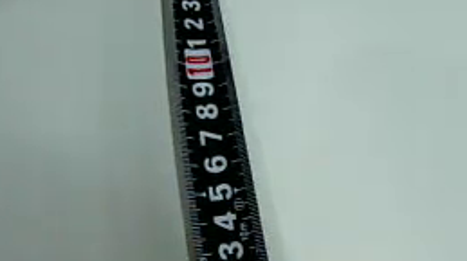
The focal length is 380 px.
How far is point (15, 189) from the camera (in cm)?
14.1
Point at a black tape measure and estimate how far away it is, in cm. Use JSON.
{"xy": [220, 209], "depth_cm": 11.8}
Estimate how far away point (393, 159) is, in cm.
14.7
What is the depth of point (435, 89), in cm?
15.7
